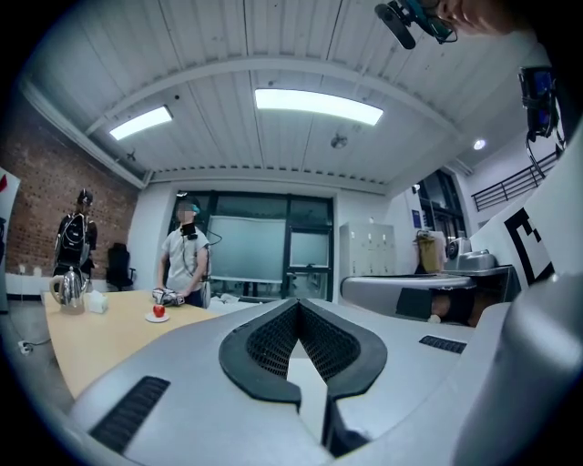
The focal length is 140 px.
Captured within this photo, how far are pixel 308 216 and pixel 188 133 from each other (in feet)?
8.436

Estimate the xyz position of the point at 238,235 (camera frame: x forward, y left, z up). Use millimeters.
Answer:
(2587, 1117, -81)

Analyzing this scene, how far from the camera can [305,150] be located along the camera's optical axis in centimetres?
198.6

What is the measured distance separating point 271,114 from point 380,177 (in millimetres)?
2304

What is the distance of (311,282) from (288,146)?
240.7 centimetres

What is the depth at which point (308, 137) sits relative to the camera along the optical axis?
5.670 ft

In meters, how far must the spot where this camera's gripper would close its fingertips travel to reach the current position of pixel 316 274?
2.607

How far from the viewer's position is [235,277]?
2.410 meters

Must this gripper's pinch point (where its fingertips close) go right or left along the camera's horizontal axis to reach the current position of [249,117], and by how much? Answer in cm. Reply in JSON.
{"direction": "left", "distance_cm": 58.9}

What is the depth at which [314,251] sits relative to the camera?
8.704 ft

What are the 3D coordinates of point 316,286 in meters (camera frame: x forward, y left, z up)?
(2.533, -0.412, -1.065)

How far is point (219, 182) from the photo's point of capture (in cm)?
244.6

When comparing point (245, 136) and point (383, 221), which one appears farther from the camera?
point (383, 221)

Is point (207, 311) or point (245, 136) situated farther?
point (245, 136)

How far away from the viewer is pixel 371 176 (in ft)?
8.021

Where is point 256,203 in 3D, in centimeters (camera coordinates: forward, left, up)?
(279.5, 81.1, 58.4)

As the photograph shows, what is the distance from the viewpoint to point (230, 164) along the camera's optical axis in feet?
7.583

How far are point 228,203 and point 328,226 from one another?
215.8 centimetres

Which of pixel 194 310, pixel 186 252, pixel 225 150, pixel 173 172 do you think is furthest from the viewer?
pixel 173 172

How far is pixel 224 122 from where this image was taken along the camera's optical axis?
1426 mm

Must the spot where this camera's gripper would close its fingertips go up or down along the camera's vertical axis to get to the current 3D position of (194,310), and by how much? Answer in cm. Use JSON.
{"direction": "down", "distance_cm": 54.2}

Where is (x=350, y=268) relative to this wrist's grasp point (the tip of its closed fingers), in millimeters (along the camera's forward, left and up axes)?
(1757, -783, -491)

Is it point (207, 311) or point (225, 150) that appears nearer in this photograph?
point (207, 311)

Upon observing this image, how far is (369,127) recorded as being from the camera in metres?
1.428

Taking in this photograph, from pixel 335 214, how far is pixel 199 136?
2.718m

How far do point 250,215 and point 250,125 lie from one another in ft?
5.435

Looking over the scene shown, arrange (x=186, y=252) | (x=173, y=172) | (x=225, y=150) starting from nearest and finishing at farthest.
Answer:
1. (x=186, y=252)
2. (x=225, y=150)
3. (x=173, y=172)
